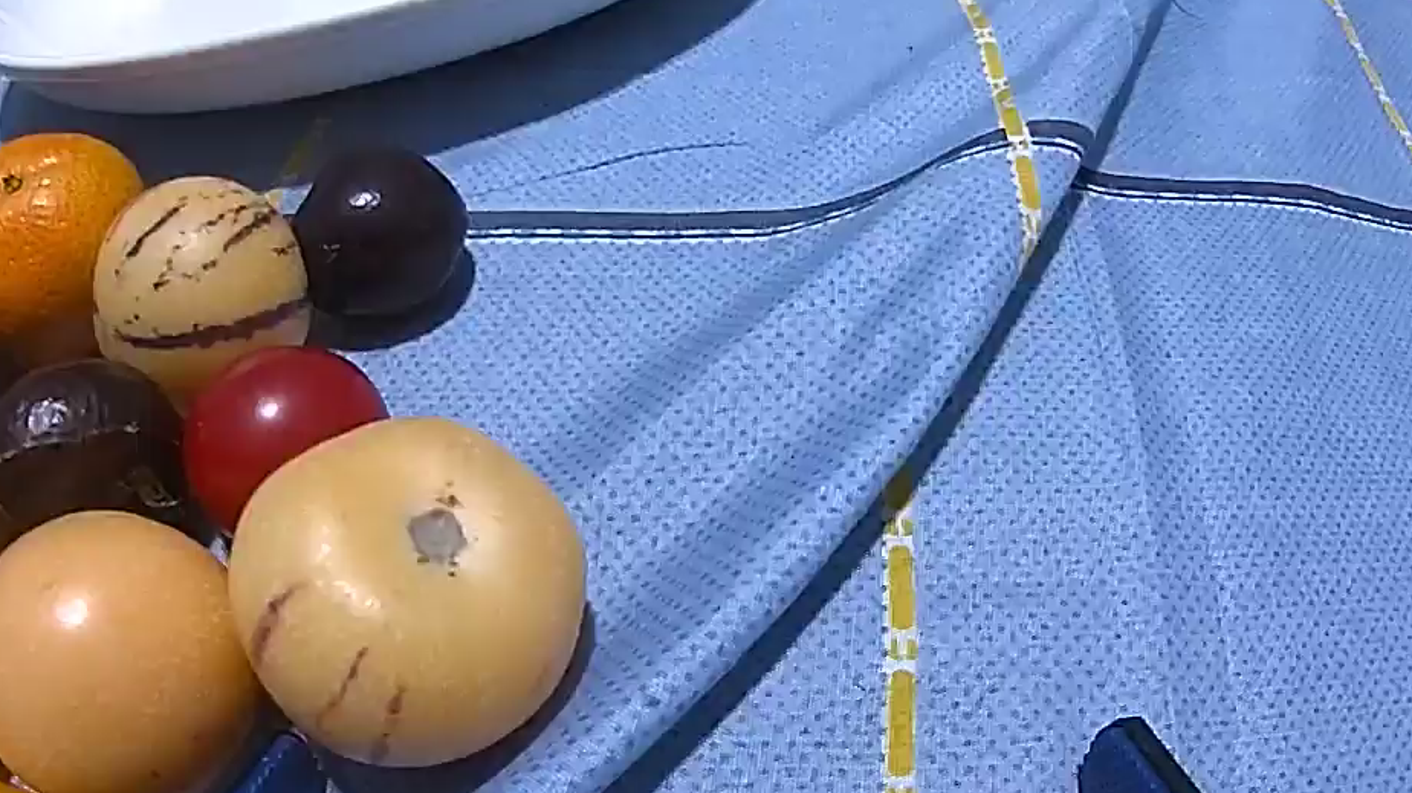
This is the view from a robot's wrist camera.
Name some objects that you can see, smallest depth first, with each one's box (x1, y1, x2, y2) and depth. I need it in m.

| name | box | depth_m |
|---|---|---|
| red cherry tomato | [183, 348, 387, 530] | 0.116 |
| dark brown fruit | [293, 148, 468, 318] | 0.145 |

